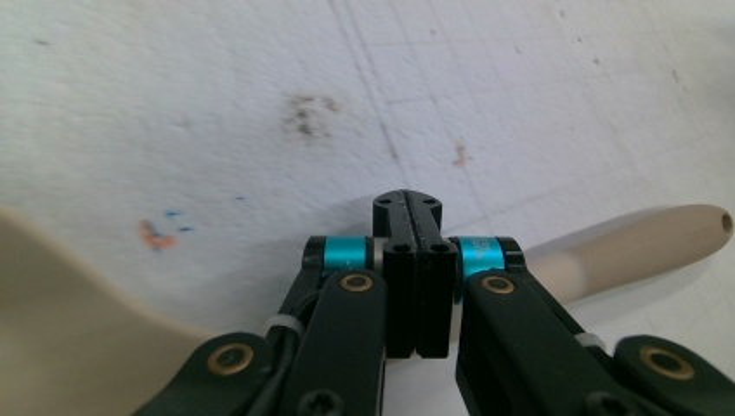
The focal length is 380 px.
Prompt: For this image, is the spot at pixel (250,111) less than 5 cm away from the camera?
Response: Nope.

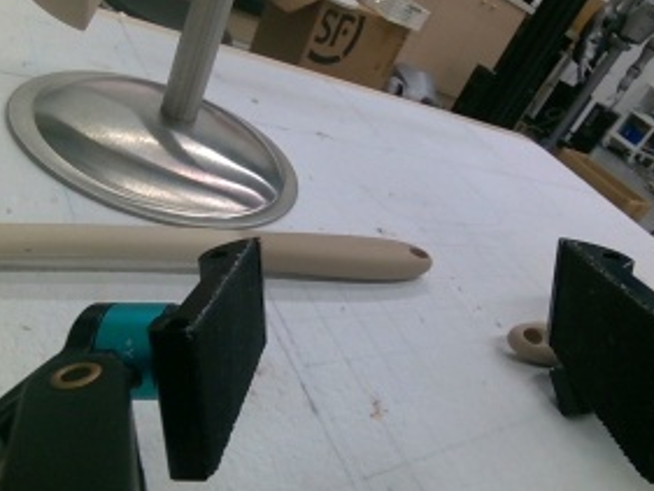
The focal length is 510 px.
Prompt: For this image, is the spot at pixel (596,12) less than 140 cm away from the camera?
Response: Nope.

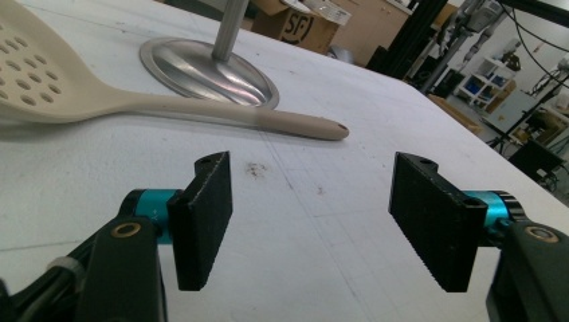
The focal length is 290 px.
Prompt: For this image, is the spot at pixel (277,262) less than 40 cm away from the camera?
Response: Yep.

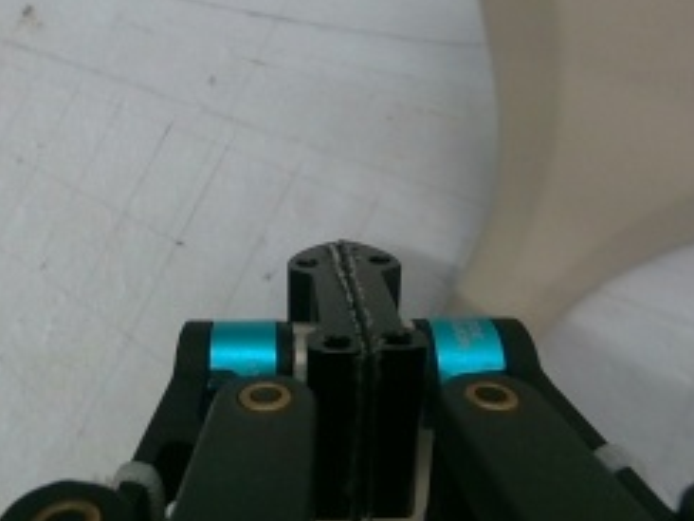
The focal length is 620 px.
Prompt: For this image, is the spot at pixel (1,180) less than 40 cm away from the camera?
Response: Yep.

